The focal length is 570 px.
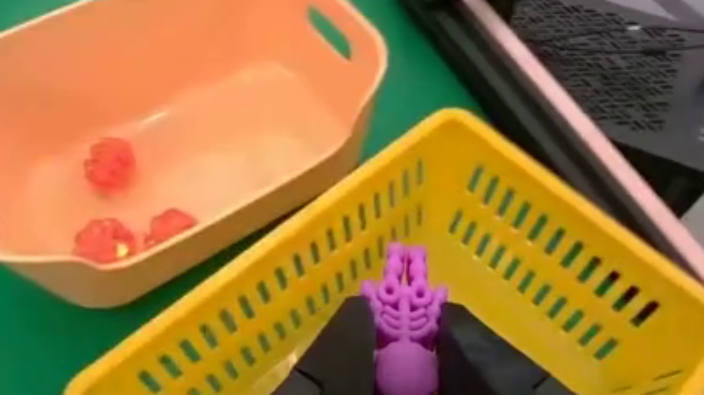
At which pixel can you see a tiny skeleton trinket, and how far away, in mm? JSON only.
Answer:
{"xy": [401, 322], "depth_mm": 99}

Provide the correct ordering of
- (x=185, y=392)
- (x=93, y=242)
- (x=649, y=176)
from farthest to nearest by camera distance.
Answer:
(x=649, y=176), (x=93, y=242), (x=185, y=392)

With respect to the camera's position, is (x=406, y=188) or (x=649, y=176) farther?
(x=649, y=176)

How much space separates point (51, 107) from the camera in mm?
236

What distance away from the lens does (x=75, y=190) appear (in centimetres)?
24.2

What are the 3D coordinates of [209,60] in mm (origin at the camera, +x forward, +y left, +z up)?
(268, 66, 64)

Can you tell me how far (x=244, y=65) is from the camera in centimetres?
28.0

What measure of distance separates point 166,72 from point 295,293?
13.0 centimetres

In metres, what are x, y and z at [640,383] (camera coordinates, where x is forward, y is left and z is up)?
(0.182, -0.094, -0.061)

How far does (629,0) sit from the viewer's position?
1659mm

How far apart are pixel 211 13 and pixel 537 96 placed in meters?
0.153

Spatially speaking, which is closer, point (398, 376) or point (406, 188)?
point (398, 376)

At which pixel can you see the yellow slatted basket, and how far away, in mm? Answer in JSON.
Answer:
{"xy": [572, 291], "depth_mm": 196}

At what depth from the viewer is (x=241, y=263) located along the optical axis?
0.543 feet

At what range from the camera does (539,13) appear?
75.4cm

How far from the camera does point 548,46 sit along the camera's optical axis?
0.719 m

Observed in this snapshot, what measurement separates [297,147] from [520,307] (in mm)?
121

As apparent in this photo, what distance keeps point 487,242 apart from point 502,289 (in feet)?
0.065

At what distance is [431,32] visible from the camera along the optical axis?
0.301m

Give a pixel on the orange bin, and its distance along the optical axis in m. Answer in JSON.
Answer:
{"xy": [145, 84], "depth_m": 0.256}
